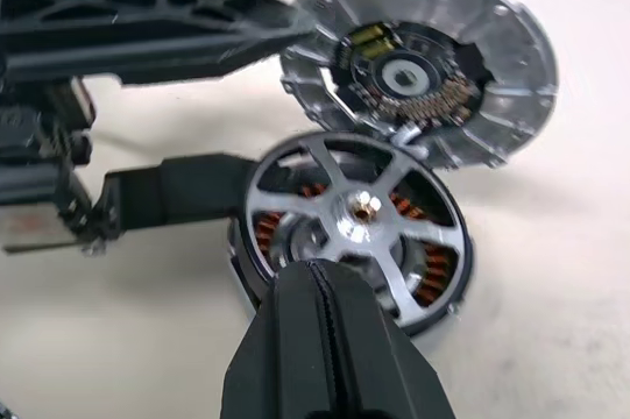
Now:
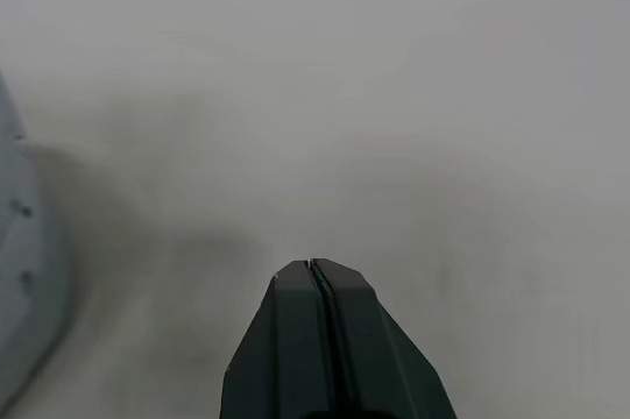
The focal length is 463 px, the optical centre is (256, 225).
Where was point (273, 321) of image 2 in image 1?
on the gripper
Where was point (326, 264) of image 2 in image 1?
on the gripper
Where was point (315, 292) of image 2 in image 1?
on the gripper
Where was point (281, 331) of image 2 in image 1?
on the gripper
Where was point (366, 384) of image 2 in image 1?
on the gripper
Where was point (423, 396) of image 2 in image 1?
on the gripper
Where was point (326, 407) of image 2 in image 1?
on the gripper
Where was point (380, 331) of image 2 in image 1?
on the gripper
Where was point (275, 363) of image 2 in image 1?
on the gripper
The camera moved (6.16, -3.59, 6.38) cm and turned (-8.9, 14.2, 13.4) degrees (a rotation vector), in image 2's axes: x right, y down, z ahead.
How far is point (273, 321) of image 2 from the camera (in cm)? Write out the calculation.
Same point in image 1: it moves with the camera, so can't triangulate
Estimated depth ≈ 7.0 cm
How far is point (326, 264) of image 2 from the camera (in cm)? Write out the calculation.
Same point in image 1: it moves with the camera, so can't triangulate
Estimated depth ≈ 8.8 cm
